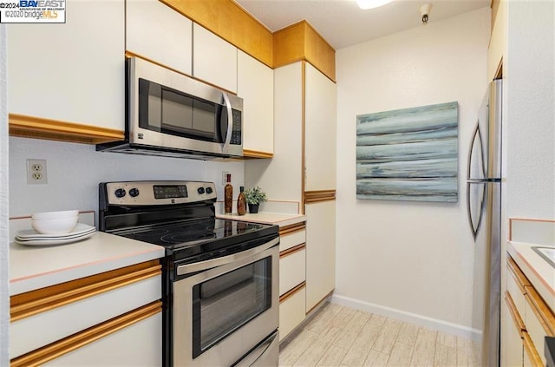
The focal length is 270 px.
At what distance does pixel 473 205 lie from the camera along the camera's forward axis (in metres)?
2.03

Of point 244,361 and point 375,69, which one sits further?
point 375,69

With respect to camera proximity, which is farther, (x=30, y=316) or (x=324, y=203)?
(x=324, y=203)

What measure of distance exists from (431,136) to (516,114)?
2.78ft

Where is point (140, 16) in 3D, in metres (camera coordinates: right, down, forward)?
(-0.68, -0.84, 1.36)

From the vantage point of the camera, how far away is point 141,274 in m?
1.06

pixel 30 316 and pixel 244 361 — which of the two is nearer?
pixel 30 316

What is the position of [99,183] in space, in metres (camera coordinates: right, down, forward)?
(-0.97, 0.00, 1.48)

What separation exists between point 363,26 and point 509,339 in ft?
7.33

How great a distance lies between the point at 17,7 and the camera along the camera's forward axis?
1041mm

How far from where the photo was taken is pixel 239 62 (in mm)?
1940

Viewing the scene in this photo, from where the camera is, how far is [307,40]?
7.06ft

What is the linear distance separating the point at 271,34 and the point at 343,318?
8.19ft

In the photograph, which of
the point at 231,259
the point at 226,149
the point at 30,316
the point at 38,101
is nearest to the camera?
the point at 30,316

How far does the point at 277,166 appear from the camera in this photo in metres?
2.25

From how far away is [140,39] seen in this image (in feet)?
4.46

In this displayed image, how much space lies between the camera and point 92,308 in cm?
92

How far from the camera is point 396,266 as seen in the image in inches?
92.4

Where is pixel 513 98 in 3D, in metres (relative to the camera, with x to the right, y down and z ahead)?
(1.14, -0.41, 1.31)

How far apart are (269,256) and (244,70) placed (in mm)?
1322

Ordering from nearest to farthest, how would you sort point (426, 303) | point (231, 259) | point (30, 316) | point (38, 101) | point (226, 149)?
point (30, 316) < point (38, 101) < point (231, 259) < point (226, 149) < point (426, 303)

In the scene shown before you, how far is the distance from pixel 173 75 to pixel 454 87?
2.04 metres

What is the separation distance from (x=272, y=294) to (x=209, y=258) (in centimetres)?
62
